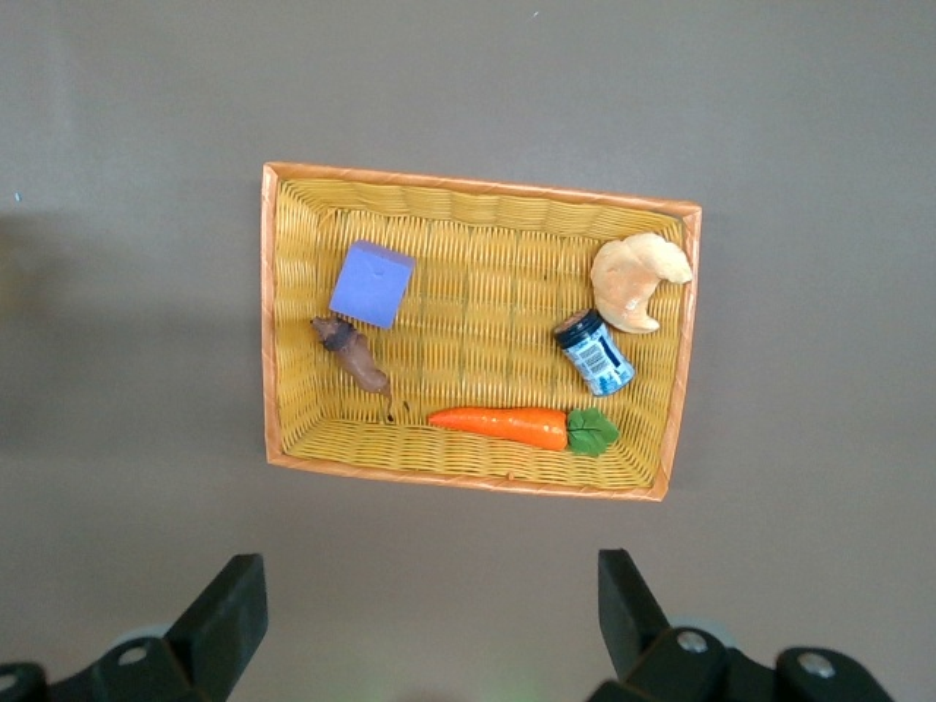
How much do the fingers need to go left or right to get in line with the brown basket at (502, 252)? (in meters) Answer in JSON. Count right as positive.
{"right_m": 0.046}
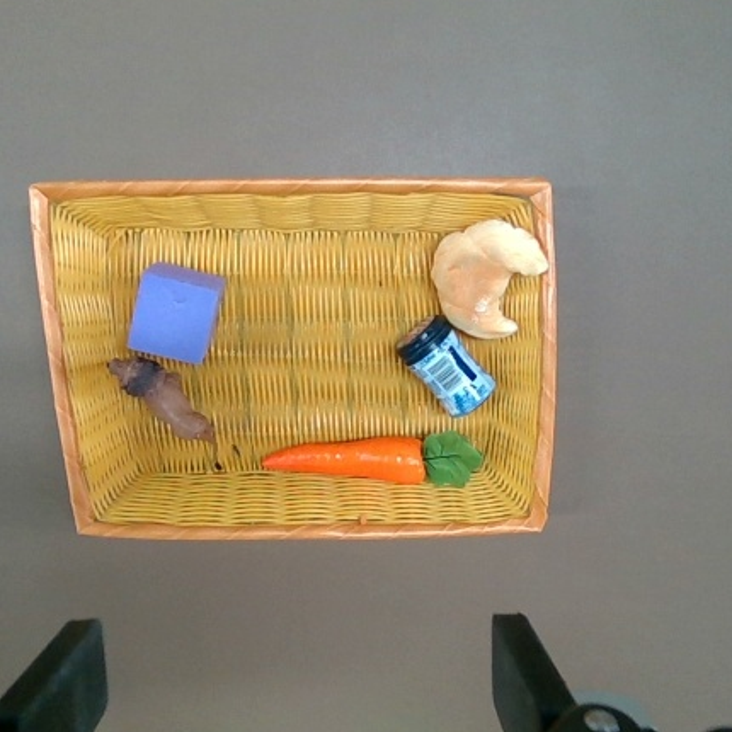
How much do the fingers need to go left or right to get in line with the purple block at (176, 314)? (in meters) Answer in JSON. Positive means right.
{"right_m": -0.113}
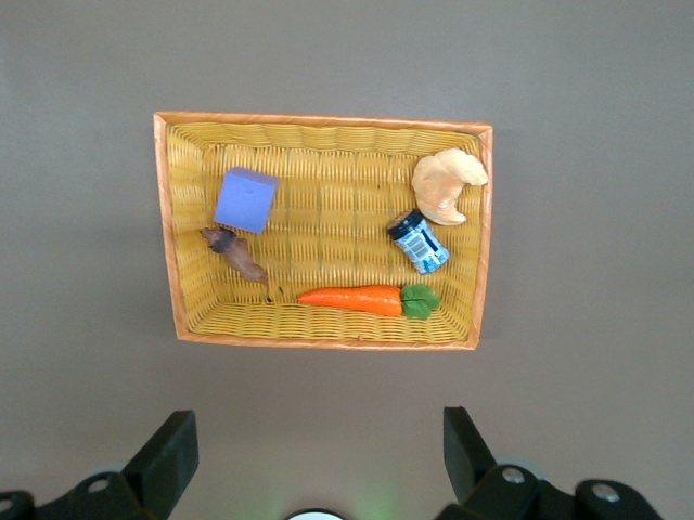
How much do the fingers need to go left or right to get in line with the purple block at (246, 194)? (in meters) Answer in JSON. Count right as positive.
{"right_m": -0.106}
